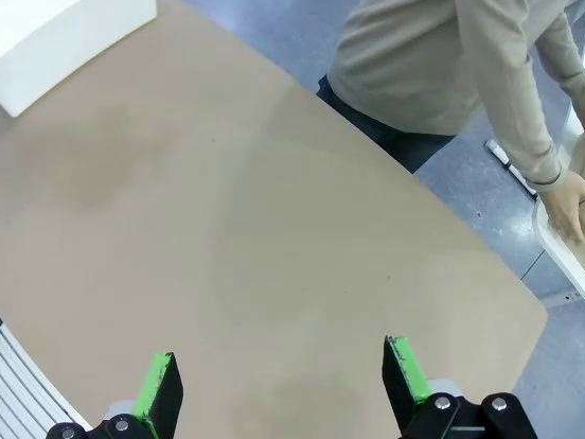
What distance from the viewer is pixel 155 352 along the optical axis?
1.513 ft

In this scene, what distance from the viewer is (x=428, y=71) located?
0.57 metres

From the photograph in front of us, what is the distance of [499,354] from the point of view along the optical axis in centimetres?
52.8

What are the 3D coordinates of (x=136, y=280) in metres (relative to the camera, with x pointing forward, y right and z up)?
(0.486, -0.211, -0.082)

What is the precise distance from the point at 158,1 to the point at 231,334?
63.7 centimetres

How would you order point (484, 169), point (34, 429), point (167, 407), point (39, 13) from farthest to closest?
point (484, 169) → point (34, 429) → point (39, 13) → point (167, 407)

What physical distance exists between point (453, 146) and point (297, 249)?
57.63 inches

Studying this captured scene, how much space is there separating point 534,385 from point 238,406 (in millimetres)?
1598

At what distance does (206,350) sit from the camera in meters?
0.47

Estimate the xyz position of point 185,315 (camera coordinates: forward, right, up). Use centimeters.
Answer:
(48.2, -14.0, -12.6)

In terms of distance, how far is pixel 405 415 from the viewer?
0.346ft

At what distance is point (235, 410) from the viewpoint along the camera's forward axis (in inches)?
17.85

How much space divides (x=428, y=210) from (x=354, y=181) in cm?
12.9

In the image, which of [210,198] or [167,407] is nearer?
[167,407]

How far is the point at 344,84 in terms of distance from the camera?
0.72 meters

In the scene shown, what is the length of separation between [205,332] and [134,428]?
411 millimetres

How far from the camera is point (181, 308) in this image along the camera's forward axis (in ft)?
1.59

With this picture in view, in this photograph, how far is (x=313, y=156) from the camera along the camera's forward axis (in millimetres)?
583

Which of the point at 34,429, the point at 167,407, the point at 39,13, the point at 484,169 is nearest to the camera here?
the point at 167,407

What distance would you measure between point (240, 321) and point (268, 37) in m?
1.78

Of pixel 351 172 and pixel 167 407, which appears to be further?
pixel 351 172

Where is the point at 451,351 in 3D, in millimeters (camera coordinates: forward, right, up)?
(520, 240, -196)

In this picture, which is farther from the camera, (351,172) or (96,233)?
(351,172)
